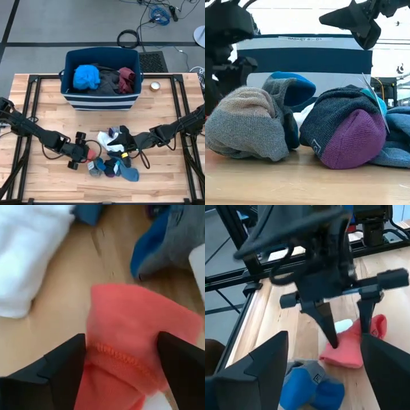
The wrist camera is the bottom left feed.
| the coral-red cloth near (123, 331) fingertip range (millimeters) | 12 |
